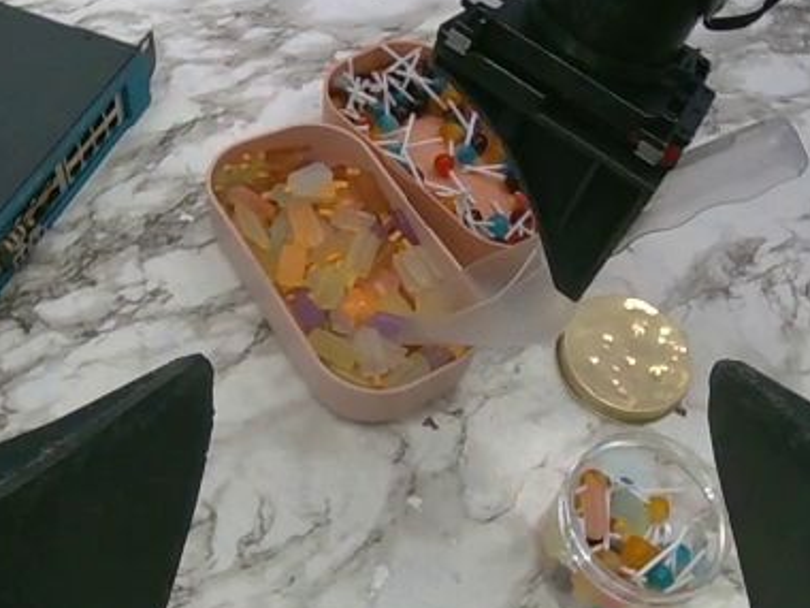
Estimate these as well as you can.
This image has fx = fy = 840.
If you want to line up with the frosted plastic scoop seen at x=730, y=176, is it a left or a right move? right
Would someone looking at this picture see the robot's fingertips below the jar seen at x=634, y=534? no
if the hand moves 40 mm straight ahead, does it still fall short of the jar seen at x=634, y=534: yes
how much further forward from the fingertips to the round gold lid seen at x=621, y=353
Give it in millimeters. about 206 mm
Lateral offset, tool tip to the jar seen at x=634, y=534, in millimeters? right: 76 mm
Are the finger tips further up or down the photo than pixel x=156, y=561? up
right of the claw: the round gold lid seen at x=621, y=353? yes
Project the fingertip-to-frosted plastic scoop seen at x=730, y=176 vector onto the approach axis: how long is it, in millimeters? about 151 mm
